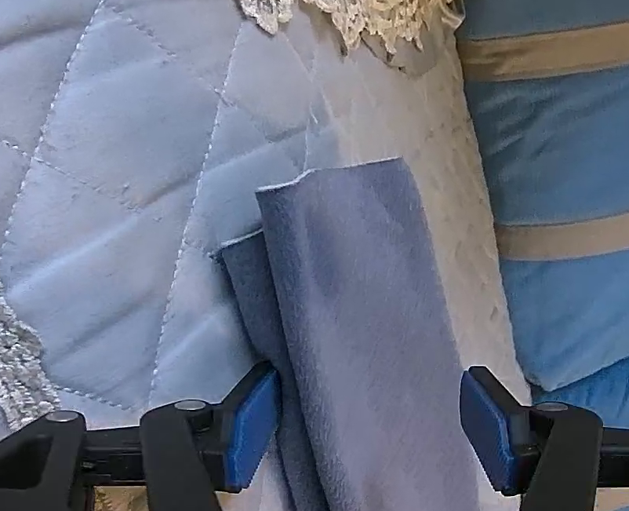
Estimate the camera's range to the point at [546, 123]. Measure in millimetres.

~538 millimetres

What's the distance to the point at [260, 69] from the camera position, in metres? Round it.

~0.18 metres

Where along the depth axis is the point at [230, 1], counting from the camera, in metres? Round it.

~0.16 metres

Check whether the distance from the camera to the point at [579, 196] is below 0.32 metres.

no

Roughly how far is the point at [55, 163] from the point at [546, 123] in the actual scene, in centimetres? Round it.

~52 centimetres

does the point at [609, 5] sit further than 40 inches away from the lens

no

